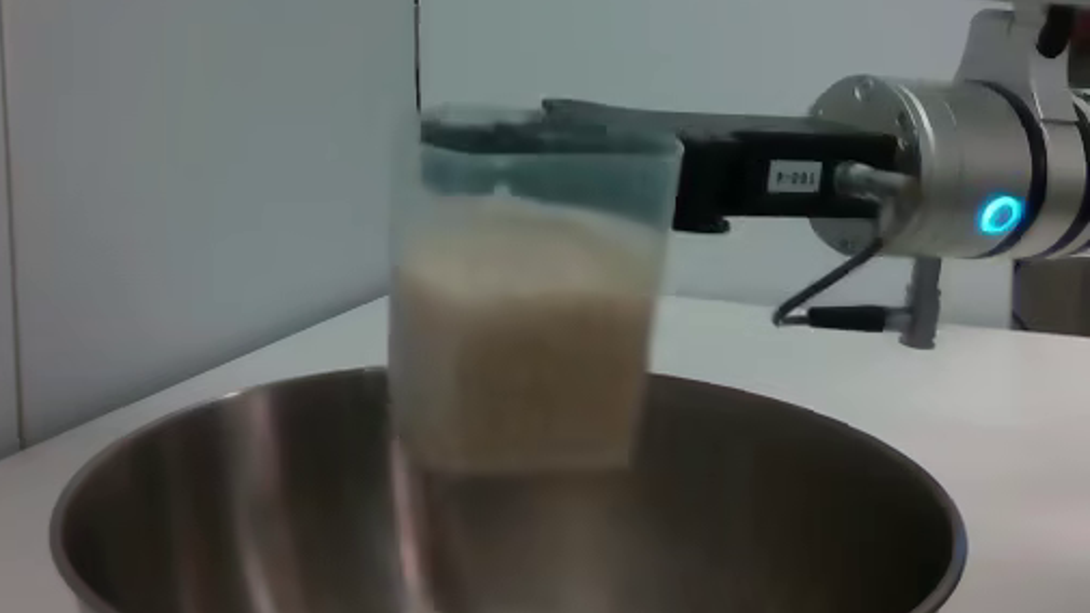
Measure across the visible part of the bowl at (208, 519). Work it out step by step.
Physical size: about 20.7 cm
Opposite edges: (57, 506), (955, 506)
Apparent size = 955 - 57 = 898 px
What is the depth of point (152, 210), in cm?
72.0
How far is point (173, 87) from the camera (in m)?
0.733
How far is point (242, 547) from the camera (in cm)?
38.1
